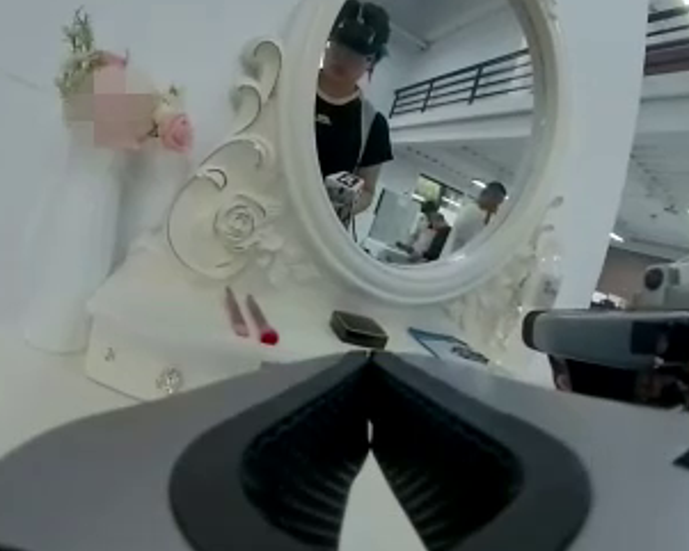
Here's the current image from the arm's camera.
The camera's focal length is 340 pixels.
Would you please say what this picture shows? A gripper points towards a white dressing table with an ornate oval mirror, a few small items and some pink flowers.
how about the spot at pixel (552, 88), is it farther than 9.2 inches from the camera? Yes.
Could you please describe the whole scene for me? A white dressing table with a carved oval mirror stands in front of a gripper, with two brushes, a small dark case and a flat blue item on top. Pink flowers in a white vase are on the left. The mirror reflects a person in a black T-shirt holding a device, with other people and a railing behind them.
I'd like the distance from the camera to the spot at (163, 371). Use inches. 12.8 inches.
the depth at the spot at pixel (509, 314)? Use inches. 23.7 inches.
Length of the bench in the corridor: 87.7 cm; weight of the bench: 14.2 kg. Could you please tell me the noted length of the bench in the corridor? It is 87.7 cm.
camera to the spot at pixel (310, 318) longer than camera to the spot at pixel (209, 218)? Yes.
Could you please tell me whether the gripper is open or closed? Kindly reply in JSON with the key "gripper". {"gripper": "closed"}
